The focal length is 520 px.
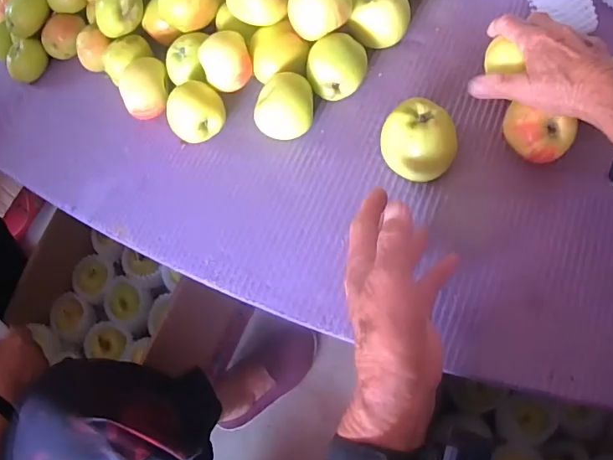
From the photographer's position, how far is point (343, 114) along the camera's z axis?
0.475 metres

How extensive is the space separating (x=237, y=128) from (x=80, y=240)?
1.567 ft

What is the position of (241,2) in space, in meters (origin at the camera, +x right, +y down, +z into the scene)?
(-0.070, -0.208, 0.451)

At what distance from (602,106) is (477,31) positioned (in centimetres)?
22.4

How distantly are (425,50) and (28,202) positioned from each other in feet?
3.208

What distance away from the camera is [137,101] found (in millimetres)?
504

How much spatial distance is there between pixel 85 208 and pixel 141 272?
0.892 feet

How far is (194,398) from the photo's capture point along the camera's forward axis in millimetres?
598

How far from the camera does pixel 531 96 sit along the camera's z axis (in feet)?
1.152

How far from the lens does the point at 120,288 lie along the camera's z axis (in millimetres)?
780

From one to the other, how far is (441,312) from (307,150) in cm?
19.1

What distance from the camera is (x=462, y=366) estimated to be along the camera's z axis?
0.358m

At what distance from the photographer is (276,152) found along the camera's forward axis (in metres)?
0.477

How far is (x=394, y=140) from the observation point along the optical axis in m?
0.404

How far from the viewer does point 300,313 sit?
0.413 metres

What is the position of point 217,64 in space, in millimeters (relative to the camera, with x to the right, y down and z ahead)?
(-90, -151, 466)

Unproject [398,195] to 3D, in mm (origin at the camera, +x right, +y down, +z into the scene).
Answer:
(78, -29, 432)
